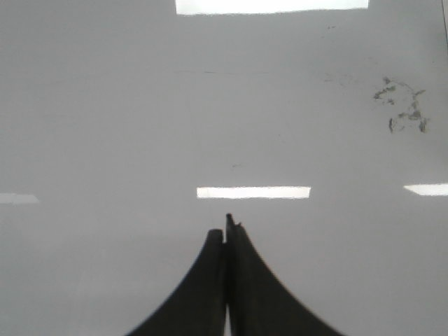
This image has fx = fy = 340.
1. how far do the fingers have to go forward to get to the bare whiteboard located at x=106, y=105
About 24.6 centimeters
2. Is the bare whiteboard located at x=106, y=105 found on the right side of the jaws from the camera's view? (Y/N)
N
